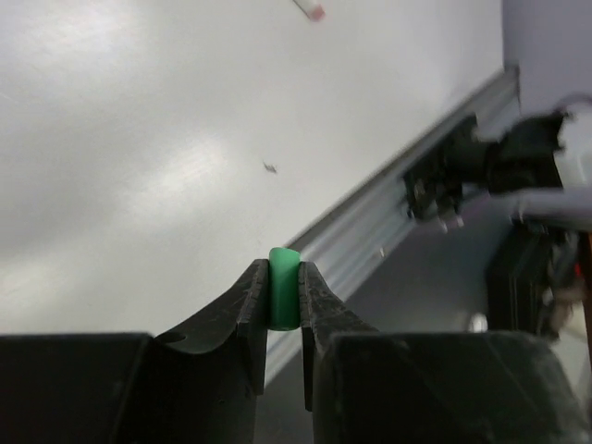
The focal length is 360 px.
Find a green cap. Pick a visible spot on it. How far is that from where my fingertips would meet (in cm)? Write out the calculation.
Where the fingertips would meet: at (284, 266), depth ≈ 14.9 cm
Green cap: at (285, 302), depth ≈ 12.9 cm
Forward = object depth − fingertip depth = 12.9 − 14.9 = -2.0 cm
Right of the fingertips ≈ 0.1 cm
Down from the fingertips ≈ 1.0 cm
Distance = √(forward² + right² + down²) = √((-2.0)² + 0.1² + 1.0²) = 2.2 cm
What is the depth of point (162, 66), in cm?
22.6
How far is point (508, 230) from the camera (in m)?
0.766
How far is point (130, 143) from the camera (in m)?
0.222
